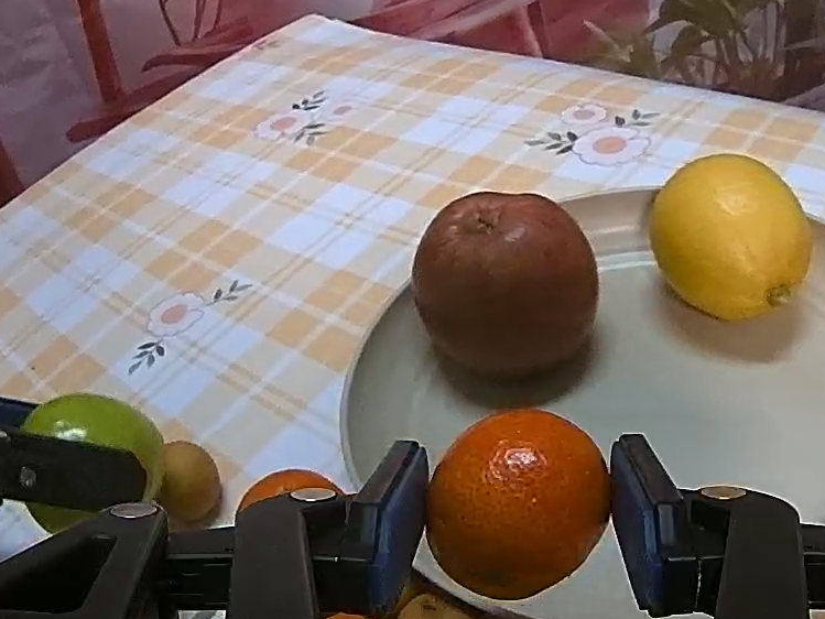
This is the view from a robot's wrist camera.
Input: If the image is rotated 180 degrees, which side of the large orange at (522,487) does the green apple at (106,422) end up on: left or right?
Output: right
Input: If your backpack had only a little room left, which would be easier to squeeze in: the large orange at (522,487) or the yellow lemon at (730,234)?
Output: the large orange
Input: Which piece, left or right, would the green apple land in if the picture were sliced top to bottom at a point between the green apple and the large orange at (522,487)?
Output: left
Input: Is it a mistake to think the yellow lemon is larger in real life than the large orange at (522,487)?
Output: no
Input: Pushing a blind up over this picture from the bottom, which disappears first: the yellow lemon or the green apple?
Output: the green apple
Input: After flipping this image so top swaps with bottom, is the yellow lemon on the right or left?
Output: right
